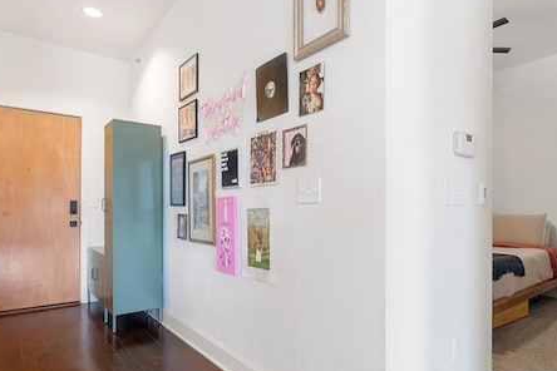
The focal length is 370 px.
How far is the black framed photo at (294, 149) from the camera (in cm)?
176.0
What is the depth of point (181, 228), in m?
2.955
